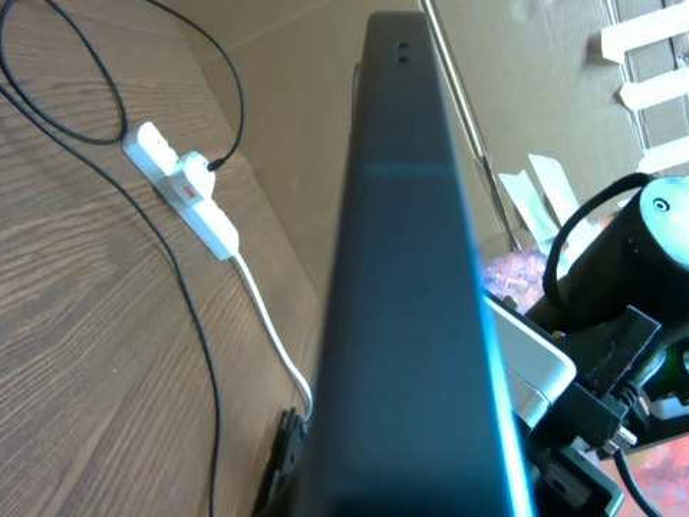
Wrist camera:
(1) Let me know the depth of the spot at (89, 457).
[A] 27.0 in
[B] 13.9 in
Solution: [B] 13.9 in
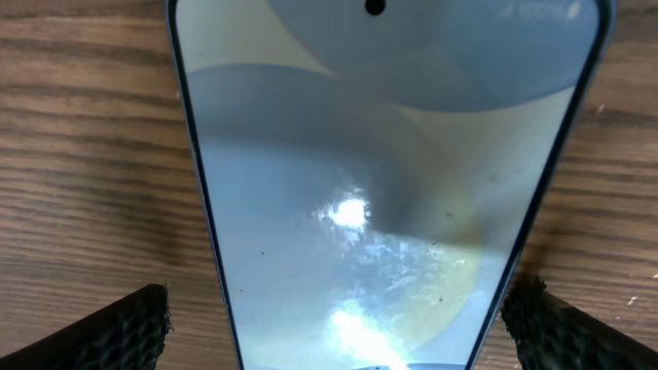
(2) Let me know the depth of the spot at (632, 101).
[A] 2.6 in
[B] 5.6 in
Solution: [A] 2.6 in
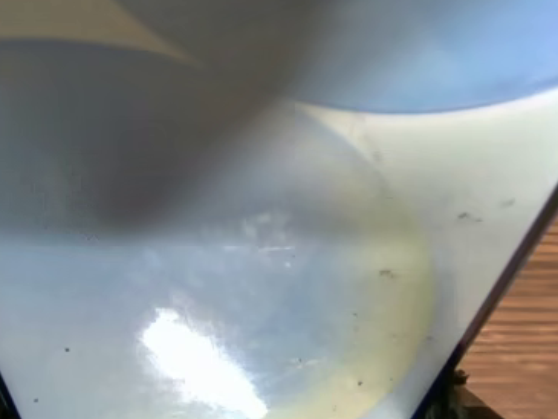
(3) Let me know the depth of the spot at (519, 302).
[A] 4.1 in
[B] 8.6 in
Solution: [A] 4.1 in
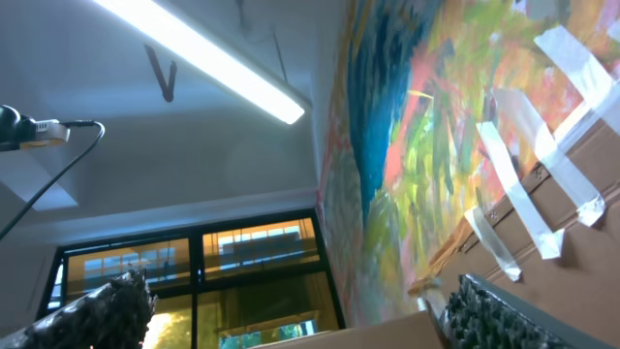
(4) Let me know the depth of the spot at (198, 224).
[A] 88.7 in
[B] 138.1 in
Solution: [B] 138.1 in
